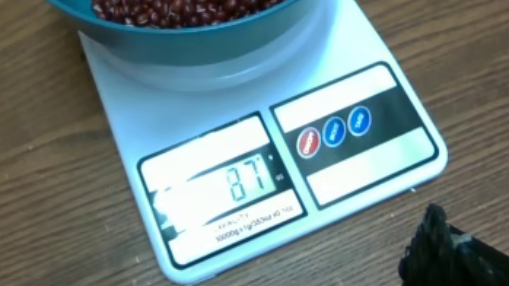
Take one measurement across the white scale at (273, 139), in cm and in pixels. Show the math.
True size: about 15.0 cm
Edge pixels: (124, 164), (396, 62)
Apparent size = sqrt((396 - 124)^2 + (164 - 62)^2) = 290 px
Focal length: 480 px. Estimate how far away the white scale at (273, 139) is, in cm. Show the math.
Distance from the camera = focal length * true size / apparent size = 480 * 15.0 / 290 = 24.8 cm
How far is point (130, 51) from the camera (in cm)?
20.4
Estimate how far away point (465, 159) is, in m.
0.243
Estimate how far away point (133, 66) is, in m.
0.244
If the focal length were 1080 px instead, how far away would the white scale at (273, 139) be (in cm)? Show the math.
Distance from the camera = focal length * true size / apparent size = 1080 * 15.0 / 290 = 55.9 cm
